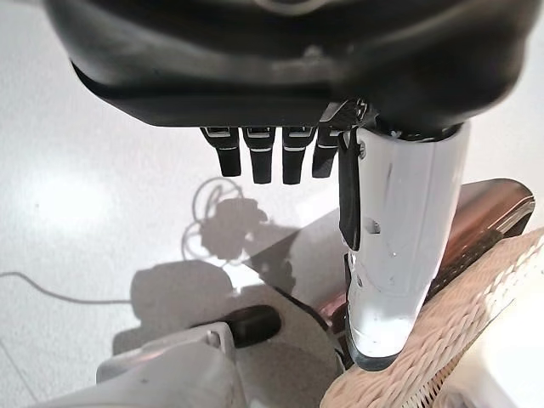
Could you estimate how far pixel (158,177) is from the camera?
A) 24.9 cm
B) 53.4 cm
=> B
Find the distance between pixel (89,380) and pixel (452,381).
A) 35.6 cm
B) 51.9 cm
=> B
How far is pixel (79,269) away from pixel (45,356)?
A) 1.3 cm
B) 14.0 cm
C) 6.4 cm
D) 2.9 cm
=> B
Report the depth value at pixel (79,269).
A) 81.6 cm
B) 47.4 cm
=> B
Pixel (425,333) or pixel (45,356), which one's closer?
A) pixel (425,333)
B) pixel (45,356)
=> A
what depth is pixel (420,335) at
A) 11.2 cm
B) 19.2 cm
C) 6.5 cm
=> B
